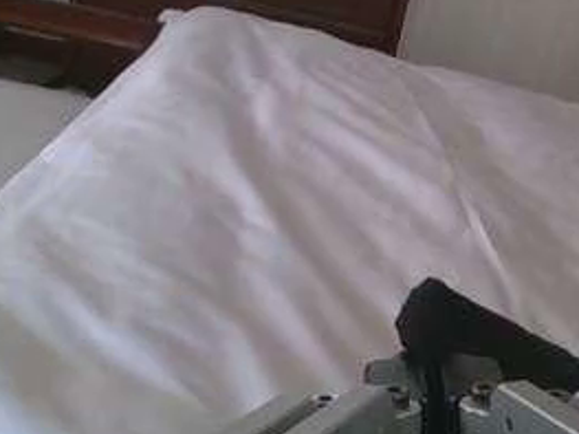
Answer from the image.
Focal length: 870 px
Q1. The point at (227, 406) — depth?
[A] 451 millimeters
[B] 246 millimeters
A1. A

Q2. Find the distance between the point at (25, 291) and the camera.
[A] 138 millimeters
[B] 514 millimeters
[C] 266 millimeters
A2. B

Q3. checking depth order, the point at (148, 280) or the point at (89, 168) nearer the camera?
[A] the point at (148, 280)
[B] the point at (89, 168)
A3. A

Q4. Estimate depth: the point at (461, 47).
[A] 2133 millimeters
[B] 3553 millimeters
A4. B

